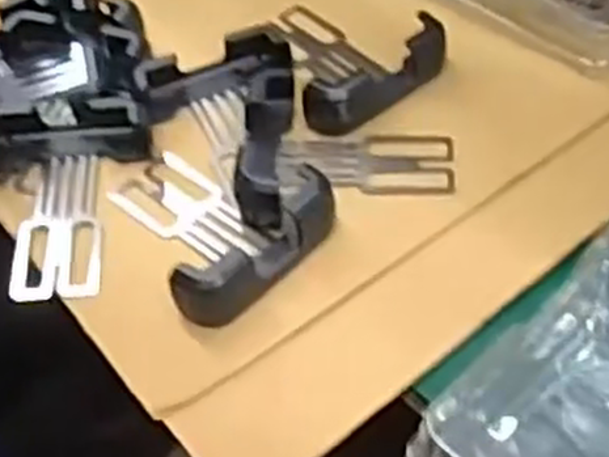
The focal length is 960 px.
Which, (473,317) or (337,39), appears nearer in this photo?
(473,317)

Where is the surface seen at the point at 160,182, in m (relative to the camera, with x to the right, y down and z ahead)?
(-0.081, -0.026, 0.536)

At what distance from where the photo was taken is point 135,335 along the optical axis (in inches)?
18.50

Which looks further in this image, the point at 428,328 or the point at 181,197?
the point at 181,197

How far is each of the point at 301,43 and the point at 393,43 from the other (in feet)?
0.189

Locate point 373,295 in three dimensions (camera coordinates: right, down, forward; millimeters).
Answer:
(35, 33, 482)

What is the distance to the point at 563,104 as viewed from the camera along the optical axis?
21.42 inches

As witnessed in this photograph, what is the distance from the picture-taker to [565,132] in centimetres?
53.1

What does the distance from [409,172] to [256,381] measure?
15.0 centimetres

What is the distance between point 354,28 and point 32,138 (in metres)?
0.209

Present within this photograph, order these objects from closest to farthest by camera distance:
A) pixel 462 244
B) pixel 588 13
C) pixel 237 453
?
pixel 237 453, pixel 462 244, pixel 588 13

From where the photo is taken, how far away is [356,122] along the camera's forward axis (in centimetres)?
54.8

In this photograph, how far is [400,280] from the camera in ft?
1.593

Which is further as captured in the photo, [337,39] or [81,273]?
[337,39]

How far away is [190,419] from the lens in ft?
1.441

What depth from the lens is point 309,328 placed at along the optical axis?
47.3 centimetres

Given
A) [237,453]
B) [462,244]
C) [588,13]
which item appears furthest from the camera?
[588,13]

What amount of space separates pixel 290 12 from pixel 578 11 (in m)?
0.179

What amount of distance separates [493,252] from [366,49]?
6.68 inches

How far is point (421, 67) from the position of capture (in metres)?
0.557

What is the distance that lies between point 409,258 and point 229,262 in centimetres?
9.6

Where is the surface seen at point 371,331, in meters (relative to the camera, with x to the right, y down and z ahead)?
(0.032, 0.050, 0.468)

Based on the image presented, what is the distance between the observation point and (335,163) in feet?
1.751
